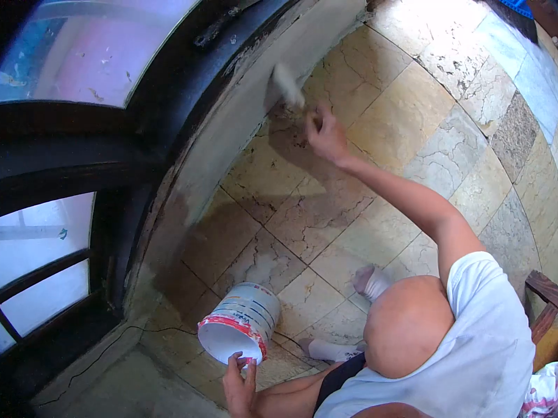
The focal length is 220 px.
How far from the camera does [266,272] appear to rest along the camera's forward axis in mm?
565

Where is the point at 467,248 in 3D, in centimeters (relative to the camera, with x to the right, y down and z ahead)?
(24.7, 5.2, 19.7)

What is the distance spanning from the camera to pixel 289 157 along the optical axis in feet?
1.620

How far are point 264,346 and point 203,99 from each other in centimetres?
49.8

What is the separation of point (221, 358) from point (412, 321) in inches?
20.27

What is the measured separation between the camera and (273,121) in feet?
1.595

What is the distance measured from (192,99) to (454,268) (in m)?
0.416

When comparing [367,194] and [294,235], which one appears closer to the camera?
[367,194]

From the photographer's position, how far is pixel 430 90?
14.42 inches

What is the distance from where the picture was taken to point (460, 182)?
38.7 cm

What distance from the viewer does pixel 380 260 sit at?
480 millimetres

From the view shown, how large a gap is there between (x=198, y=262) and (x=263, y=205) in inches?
11.10

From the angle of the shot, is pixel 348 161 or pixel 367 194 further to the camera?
pixel 367 194

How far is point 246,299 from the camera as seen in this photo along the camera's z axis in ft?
1.658

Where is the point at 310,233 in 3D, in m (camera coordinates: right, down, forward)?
(0.076, 0.059, 0.516)

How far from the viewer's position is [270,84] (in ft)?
1.280

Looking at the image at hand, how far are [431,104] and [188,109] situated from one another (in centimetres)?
52.3

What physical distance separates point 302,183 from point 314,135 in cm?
15.2

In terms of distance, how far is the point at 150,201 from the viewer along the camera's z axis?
351 mm

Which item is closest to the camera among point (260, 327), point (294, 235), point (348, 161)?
point (348, 161)

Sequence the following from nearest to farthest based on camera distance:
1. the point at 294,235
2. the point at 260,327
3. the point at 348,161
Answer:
1. the point at 348,161
2. the point at 260,327
3. the point at 294,235

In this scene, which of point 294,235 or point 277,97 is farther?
point 294,235

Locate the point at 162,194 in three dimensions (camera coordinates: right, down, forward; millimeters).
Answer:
(-225, -28, 369)
